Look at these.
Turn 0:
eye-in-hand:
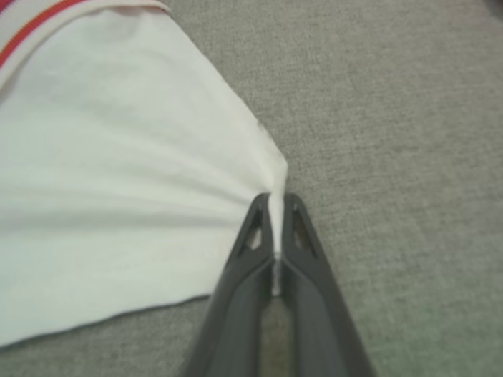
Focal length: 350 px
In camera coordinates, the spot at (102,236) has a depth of 10.0 cm.
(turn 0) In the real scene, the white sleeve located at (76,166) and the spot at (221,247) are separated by 5.2 cm, point to point.
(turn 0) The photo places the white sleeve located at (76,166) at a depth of 11.0 cm.
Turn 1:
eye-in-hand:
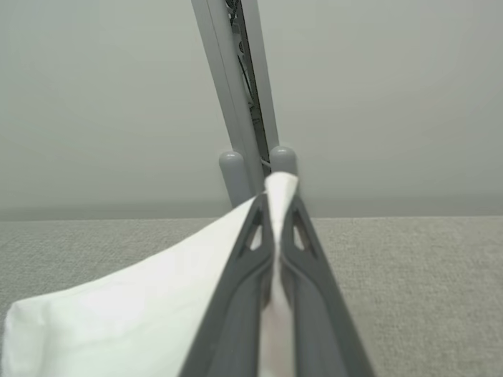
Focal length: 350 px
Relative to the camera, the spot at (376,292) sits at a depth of 19.8 cm.
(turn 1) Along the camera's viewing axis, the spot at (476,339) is 16.1 cm out.
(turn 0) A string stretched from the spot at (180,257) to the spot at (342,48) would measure 9.8 cm.
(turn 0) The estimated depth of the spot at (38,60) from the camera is 12.3 cm.
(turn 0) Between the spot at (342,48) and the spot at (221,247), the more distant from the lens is the spot at (342,48).
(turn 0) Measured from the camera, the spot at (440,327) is 7.9 cm away.
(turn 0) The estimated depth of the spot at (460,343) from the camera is 7.7 cm.
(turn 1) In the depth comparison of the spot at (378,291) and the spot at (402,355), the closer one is the spot at (402,355).
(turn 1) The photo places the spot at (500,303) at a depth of 17.5 cm.
